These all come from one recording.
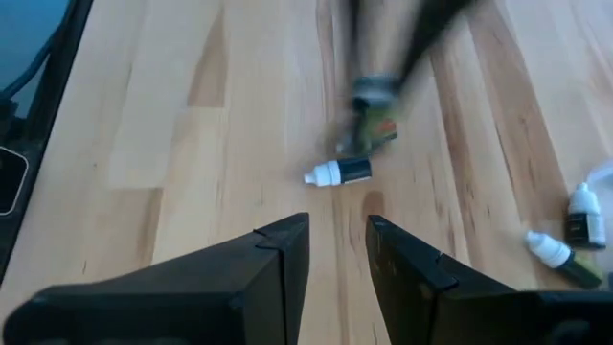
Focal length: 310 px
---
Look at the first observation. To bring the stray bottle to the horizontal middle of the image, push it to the left.
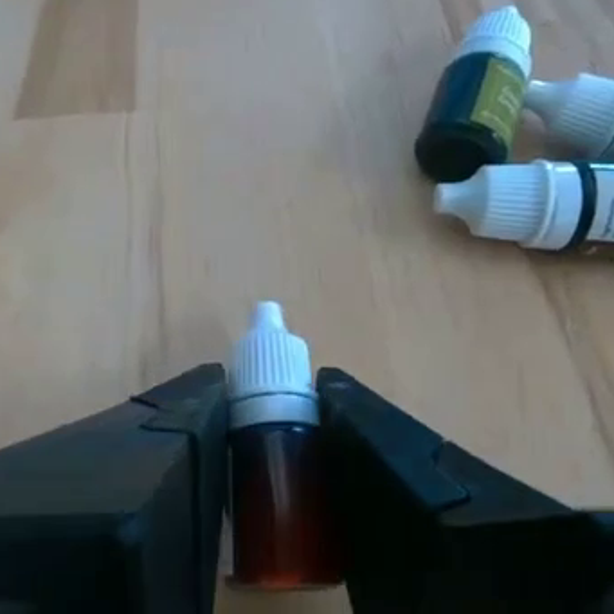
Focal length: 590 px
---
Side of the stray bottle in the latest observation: right.
